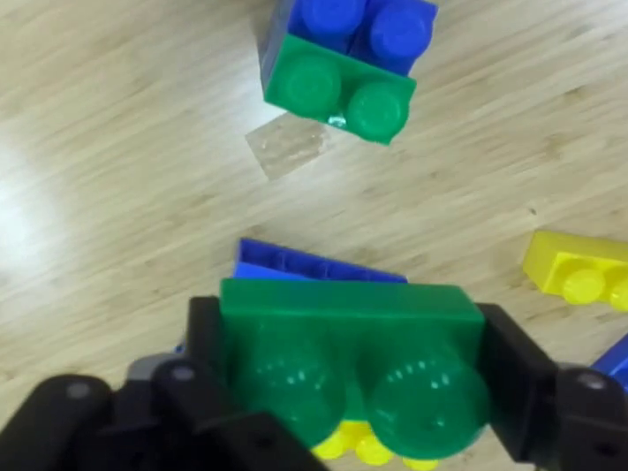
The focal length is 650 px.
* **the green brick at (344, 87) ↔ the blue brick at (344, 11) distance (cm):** 3.2
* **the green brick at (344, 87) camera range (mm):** 291
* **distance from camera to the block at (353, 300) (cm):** 15.5
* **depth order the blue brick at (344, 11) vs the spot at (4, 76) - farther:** spot at (4, 76)
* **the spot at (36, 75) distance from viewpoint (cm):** 41.6
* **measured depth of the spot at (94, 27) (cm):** 40.8
